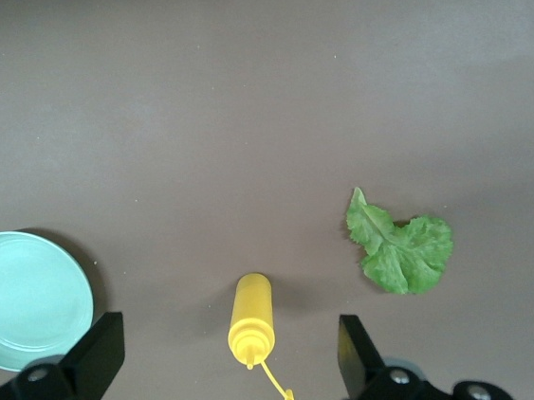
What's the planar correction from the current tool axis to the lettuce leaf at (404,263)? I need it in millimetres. Move 210 millimetres right and 77 millimetres down.
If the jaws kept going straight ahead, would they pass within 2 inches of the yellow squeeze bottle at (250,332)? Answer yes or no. no
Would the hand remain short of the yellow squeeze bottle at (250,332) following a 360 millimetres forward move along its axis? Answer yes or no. no
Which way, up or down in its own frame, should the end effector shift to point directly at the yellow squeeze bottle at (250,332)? Shift down.
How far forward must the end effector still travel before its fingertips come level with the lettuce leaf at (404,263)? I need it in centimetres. About 32 centimetres.
